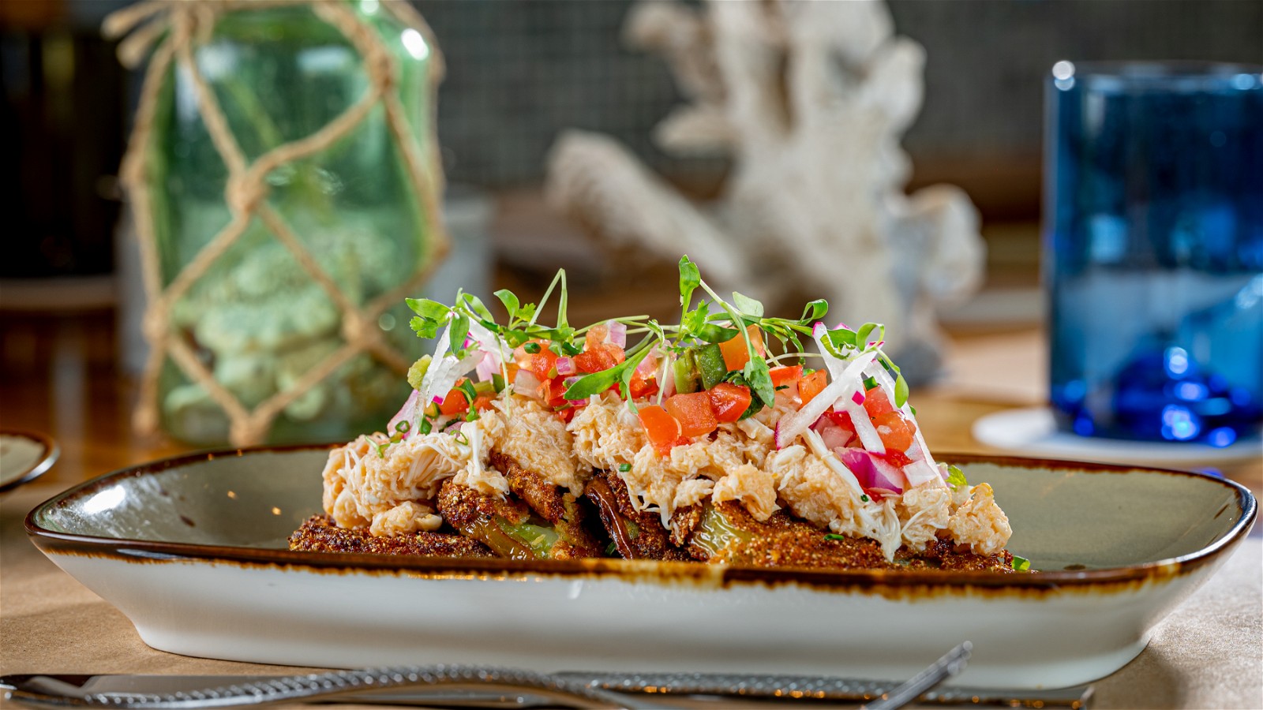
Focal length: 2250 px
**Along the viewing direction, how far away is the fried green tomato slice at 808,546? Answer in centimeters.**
50.5

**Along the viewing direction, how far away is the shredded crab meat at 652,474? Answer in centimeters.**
51.6

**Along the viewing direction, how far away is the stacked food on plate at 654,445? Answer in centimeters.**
51.9

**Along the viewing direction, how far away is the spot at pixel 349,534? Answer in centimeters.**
53.3

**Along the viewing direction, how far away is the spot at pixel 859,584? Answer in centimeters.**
45.8

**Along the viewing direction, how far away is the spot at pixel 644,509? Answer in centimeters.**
52.0

